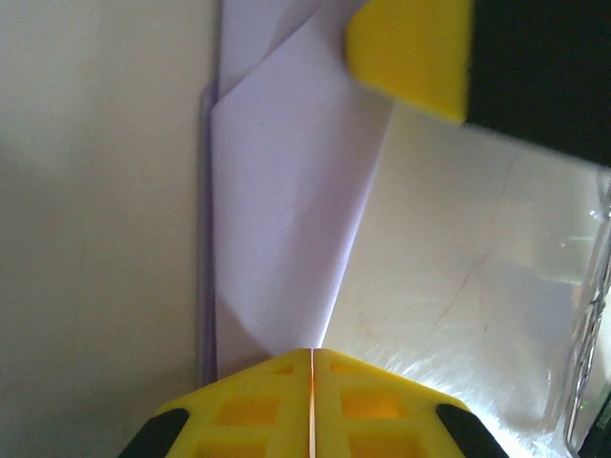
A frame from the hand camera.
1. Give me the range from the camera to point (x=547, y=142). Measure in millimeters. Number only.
74
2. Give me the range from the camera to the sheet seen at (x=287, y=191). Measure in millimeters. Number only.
97
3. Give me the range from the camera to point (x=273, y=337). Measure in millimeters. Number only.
99
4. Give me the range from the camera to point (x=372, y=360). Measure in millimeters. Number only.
128
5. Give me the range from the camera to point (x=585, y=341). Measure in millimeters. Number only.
281
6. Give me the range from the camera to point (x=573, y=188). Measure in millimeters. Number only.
226
